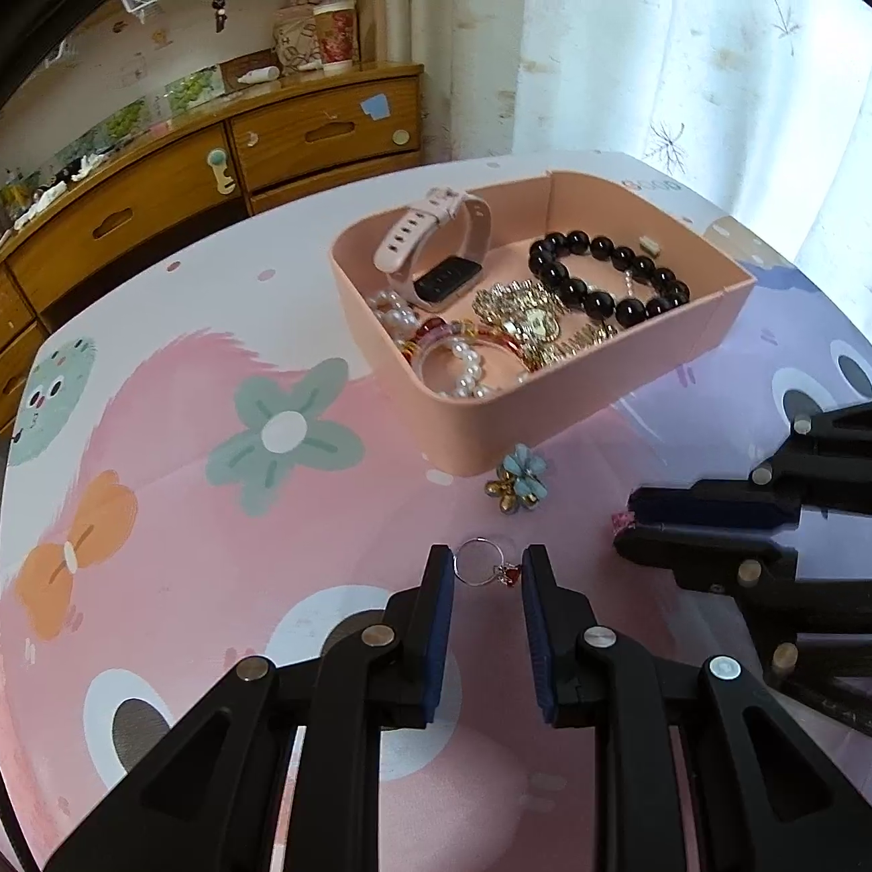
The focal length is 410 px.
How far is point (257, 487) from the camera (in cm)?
15.1
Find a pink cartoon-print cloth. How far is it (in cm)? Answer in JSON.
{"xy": [215, 537], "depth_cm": 13.9}
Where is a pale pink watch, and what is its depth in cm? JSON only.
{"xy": [430, 229], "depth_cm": 16.0}
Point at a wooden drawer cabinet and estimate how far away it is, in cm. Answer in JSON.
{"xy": [182, 182], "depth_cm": 43.9}
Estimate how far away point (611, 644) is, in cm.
7.6
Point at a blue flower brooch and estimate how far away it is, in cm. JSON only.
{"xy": [520, 478], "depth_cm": 14.3}
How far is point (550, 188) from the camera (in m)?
0.215
